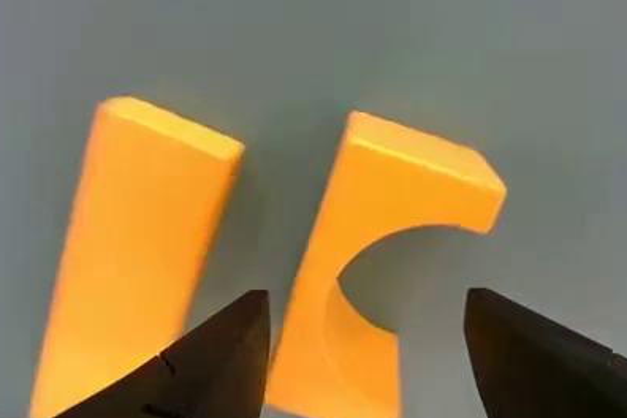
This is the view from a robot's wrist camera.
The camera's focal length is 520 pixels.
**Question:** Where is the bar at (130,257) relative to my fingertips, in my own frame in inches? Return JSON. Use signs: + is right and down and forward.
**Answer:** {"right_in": -2.2, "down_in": -0.4, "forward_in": 0.4}

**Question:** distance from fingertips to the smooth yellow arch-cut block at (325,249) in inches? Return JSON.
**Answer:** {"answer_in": 0.9}

